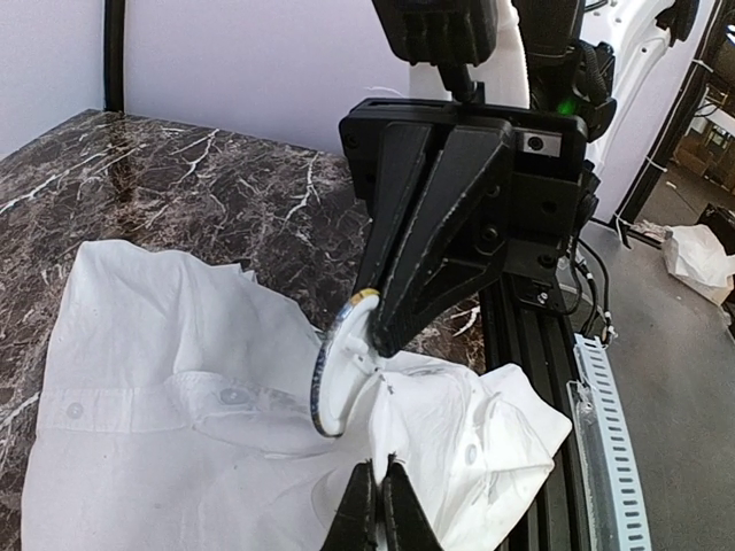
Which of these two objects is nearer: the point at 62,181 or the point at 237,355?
the point at 237,355

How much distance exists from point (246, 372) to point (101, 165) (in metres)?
0.387

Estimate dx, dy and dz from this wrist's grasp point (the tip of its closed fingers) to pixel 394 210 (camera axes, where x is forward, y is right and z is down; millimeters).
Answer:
(29, 8, -74)

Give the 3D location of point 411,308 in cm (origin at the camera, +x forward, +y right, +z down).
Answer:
(11.5, 1.5, 1.0)

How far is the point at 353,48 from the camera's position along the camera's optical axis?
530 mm

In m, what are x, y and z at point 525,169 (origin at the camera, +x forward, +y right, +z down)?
(0.143, 0.065, -0.041)

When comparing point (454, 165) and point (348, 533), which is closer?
point (348, 533)

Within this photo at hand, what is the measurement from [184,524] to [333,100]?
588 millimetres

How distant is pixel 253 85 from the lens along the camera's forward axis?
58.7 centimetres

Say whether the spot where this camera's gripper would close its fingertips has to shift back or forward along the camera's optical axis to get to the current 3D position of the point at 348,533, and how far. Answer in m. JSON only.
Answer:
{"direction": "back", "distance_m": 0.031}

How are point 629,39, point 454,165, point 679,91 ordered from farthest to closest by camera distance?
point 679,91
point 629,39
point 454,165

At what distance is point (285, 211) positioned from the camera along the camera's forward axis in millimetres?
446

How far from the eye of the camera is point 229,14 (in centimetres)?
51.5

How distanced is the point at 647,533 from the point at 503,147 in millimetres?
339

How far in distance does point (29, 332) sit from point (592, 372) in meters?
0.529

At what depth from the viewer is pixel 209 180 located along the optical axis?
1.521ft

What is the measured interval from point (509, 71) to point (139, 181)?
45.1 cm

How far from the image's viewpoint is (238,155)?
0.528 metres

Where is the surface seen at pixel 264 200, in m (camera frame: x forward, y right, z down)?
(0.455, -0.114, -0.088)

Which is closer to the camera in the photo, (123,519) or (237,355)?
(123,519)

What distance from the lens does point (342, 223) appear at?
1.488 ft

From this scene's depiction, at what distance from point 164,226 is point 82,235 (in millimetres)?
94

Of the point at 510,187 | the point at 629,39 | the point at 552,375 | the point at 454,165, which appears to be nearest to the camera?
the point at 454,165

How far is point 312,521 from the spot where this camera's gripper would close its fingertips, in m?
0.132

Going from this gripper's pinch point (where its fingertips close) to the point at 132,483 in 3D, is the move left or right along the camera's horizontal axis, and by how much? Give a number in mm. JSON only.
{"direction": "left", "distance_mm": 142}

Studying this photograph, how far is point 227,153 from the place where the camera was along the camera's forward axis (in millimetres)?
527

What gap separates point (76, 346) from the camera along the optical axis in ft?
0.795
